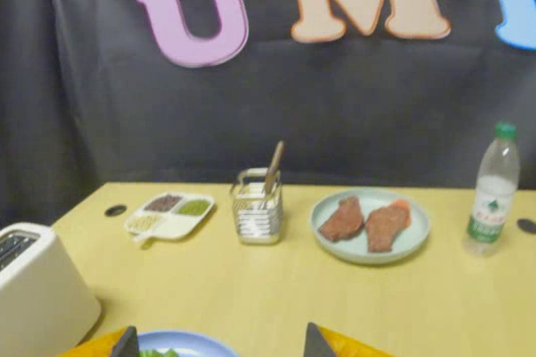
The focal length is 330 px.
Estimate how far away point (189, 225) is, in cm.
63.6
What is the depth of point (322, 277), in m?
0.465
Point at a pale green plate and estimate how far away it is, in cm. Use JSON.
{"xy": [370, 226], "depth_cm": 52.1}
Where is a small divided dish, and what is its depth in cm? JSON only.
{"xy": [170, 215], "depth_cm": 68.1}
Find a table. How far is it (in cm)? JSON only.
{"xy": [481, 305], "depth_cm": 33.0}
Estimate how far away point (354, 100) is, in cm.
67.9
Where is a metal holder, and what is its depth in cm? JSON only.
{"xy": [258, 209], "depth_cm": 54.1}
